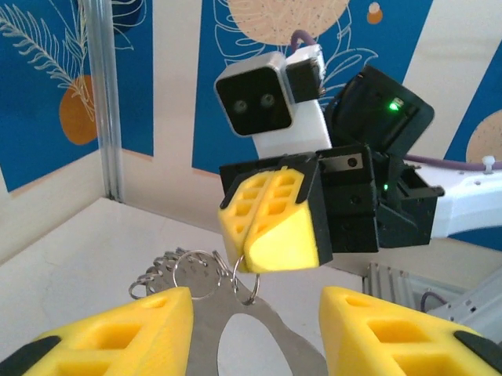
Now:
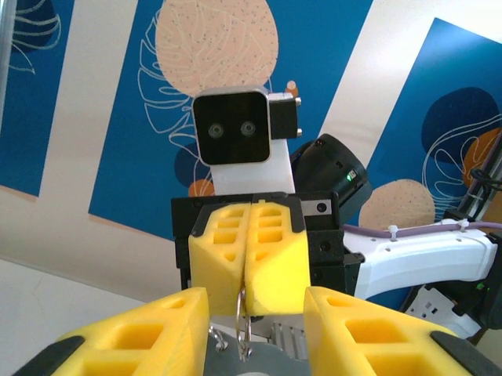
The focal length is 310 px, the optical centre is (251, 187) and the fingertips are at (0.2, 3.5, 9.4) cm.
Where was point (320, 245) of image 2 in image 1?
[351, 199]
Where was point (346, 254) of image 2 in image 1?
[421, 188]
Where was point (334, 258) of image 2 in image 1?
[366, 210]
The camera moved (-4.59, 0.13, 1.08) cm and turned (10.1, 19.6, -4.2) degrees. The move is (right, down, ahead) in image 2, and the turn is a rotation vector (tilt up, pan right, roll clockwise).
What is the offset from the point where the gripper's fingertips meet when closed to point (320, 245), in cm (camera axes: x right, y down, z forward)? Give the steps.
In image 1: (351, 199)
Lens distortion: small
With the camera's turn undone = (351, 199) rotated by (-10.1, -19.6, 4.2) degrees = (239, 257)
Parallax in x = 239 - 320 = -81 px
Pixels from centre = 239 - 251 = -12 px
Depth = (focal length · move right - pixels from centre · move ahead) / parallax = (310 · (-4.59) - (-12) · 1.08) / (-81) = (-1422.9 - (-12.96)) / (-81) = -1409.94 / (-81) = 17.4 cm
Right of the camera = (x - centre x) · depth / focal length = (320 - 251) · 17.4 / 310 = 3.9 cm
Down from the camera = (y - centre y) · depth / focal length = (245 - 187) · 17.4 / 310 = 3.3 cm
Offset = (right, down, depth) - fingertips = (3.9, 3.3, 17.4) - (0.2, 3.5, 9.4) = (3.7, -0.2, 8.0) cm
Would closing now pinch that exact spot? no
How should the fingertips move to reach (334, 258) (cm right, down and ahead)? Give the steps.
In image 1: (366, 210)
Lens distortion: small
With the camera's turn undone = (366, 210) rotated by (-10.1, -19.6, 4.2) degrees = (253, 268)
Parallax in x = 253 - 334 = -81 px
Pixels from centre = 253 - 251 = 2 px
Depth = (focal length · move right - pixels from centre · move ahead) / parallax = (310 · (-4.59) - 2 · 1.08) / (-81) = (-1422.9 - 2.16) / (-81) = -1425.06 / (-81) = 17.6 cm
Right of the camera = (x - centre x) · depth / focal length = (334 - 251) · 17.6 / 310 = 4.7 cm
Down from the camera = (y - centre y) · depth / focal length = (258 - 187) · 17.6 / 310 = 4.0 cm
Offset = (right, down, depth) - fingertips = (4.7, 4.0, 17.6) - (0.2, 3.5, 9.4) = (4.5, 0.5, 8.2) cm
Would closing now pinch that exact spot? no
